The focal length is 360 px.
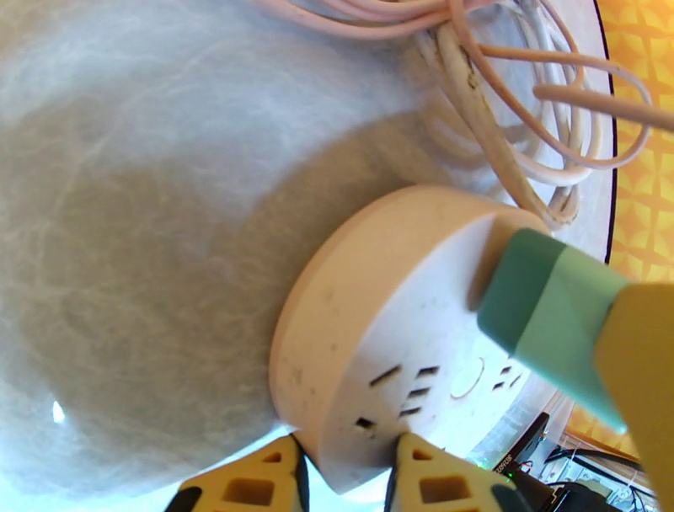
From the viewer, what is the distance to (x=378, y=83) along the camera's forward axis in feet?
0.256

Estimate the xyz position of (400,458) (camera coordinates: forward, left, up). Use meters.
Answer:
(0.076, -0.015, -0.045)

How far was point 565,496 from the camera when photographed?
217 mm

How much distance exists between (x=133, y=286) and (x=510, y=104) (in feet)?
0.332

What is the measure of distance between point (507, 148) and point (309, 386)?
0.078 metres

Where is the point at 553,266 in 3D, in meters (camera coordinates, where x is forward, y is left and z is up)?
(0.061, -0.042, 0.001)

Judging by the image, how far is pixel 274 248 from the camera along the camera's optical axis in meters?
0.076

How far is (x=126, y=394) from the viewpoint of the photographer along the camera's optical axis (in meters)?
0.064

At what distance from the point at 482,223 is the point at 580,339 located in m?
0.032

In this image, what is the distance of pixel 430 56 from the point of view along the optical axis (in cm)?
8.0

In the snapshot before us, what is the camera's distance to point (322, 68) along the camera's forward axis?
69 mm

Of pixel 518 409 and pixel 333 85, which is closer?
pixel 333 85

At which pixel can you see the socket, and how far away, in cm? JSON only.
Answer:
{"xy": [387, 338], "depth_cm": 6.7}

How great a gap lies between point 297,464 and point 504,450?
0.275 meters

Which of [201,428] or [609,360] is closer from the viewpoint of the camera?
[609,360]

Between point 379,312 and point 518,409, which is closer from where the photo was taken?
point 379,312

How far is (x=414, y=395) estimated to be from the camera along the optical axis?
0.080 m

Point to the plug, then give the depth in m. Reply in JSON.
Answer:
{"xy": [548, 317], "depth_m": 0.061}

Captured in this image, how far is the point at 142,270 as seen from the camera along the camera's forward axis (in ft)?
0.198
